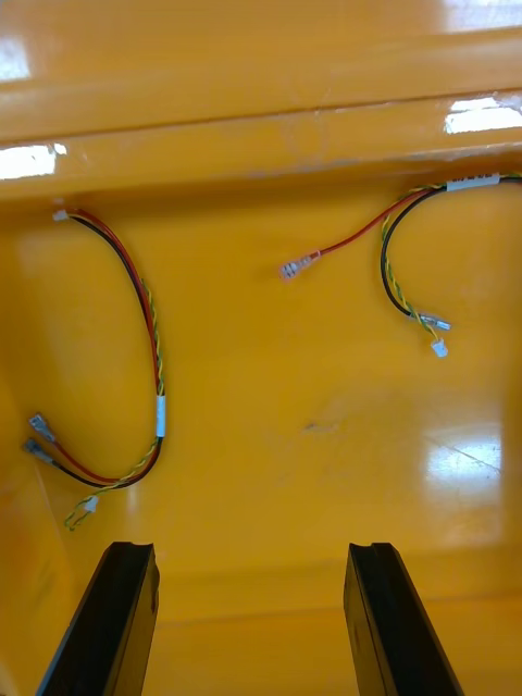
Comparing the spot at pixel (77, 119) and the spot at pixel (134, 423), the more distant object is the spot at pixel (134, 423).
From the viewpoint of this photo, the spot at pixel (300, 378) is 22.2 centimeters away.
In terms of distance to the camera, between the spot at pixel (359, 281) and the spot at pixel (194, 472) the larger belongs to the spot at pixel (194, 472).
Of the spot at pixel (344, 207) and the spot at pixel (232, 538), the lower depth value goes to the spot at pixel (344, 207).
